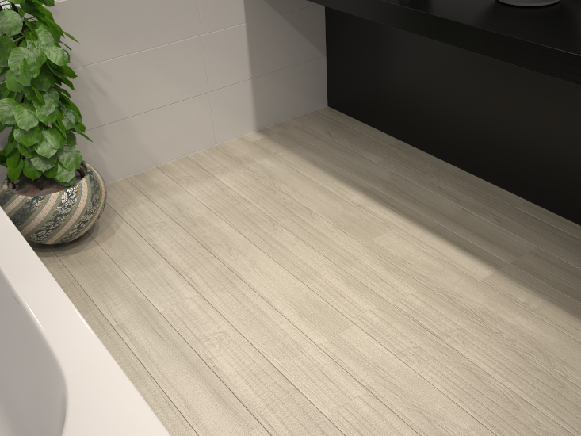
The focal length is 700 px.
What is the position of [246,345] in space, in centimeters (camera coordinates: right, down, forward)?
(-14, 41, 227)

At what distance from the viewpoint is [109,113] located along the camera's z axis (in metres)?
3.08

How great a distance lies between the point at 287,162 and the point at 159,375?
1.42 meters

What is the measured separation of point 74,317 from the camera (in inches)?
54.0

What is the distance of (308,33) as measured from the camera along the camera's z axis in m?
3.55

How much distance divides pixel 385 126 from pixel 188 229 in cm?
119

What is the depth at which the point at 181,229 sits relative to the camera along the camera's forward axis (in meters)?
2.87

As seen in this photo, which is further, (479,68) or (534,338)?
(479,68)

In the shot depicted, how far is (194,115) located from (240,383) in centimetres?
160

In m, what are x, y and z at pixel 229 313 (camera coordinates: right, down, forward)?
(-0.21, 0.33, 2.40)

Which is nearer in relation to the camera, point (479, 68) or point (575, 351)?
point (575, 351)

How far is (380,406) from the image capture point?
2.02 metres

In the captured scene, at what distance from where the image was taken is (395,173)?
10.4ft

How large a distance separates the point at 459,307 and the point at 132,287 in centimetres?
116

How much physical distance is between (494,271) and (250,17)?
5.43 ft

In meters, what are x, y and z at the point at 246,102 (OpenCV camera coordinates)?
(-0.22, -0.57, 3.49)

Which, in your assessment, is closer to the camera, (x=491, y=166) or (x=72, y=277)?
(x=72, y=277)

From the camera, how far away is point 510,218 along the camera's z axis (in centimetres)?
280

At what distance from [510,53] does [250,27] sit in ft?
5.02

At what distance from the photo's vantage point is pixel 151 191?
3.14 m

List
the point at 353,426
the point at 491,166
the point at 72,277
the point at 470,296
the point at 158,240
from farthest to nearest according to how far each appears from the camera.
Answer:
the point at 491,166 > the point at 158,240 > the point at 72,277 > the point at 470,296 > the point at 353,426

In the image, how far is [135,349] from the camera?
228 cm

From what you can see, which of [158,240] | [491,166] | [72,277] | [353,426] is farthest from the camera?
[491,166]
